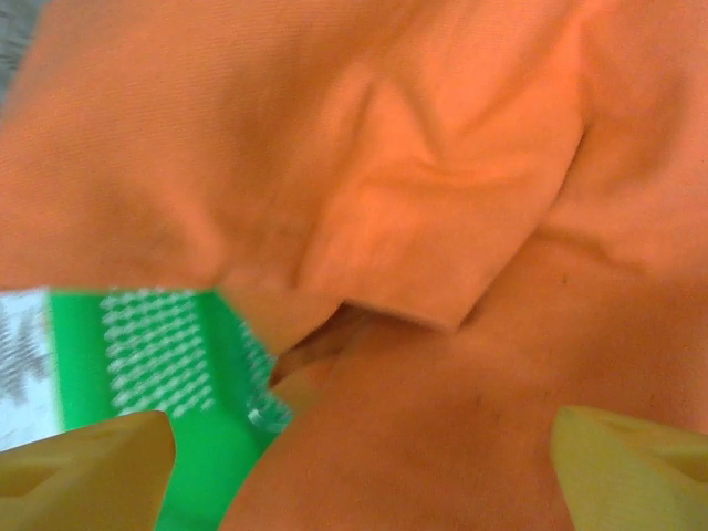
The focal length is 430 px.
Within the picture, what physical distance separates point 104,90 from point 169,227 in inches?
1.78

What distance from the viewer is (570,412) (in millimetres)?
87

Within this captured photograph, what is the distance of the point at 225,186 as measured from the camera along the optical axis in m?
0.150

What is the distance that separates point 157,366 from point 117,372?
25mm

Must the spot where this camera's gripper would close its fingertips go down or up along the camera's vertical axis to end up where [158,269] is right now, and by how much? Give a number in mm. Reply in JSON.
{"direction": "up", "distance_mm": 34}

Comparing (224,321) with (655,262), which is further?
(224,321)

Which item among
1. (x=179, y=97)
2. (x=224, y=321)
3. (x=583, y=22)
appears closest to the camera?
(x=179, y=97)

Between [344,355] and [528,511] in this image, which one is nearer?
[528,511]

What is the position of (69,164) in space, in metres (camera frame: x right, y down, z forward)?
(-0.088, -0.031, 0.131)

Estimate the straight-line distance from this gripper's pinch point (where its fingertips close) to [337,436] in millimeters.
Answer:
87

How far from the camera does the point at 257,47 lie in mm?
134

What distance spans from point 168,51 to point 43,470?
114 millimetres

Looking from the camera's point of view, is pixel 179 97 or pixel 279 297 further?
pixel 279 297

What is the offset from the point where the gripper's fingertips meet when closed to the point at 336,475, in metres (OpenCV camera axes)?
(-0.009, 0.044, 0.070)

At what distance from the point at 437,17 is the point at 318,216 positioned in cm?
9.1

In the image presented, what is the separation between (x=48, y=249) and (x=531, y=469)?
0.582 ft

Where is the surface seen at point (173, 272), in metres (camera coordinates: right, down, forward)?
(-0.066, 0.003, 0.154)

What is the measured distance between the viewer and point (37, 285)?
0.134 meters

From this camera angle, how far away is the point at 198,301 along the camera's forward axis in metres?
0.256

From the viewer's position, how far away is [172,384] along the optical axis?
0.218 metres

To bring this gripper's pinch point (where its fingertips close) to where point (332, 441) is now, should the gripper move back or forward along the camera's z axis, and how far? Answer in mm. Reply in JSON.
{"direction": "forward", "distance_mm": 79}

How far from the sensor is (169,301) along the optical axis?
0.773 ft

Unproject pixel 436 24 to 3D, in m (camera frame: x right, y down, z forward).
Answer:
(0.031, -0.095, 0.169)

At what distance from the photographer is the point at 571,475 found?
86 mm

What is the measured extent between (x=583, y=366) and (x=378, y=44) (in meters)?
0.146

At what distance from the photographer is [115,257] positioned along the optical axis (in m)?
0.142

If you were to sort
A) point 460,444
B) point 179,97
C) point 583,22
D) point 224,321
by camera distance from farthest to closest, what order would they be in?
point 224,321, point 583,22, point 460,444, point 179,97
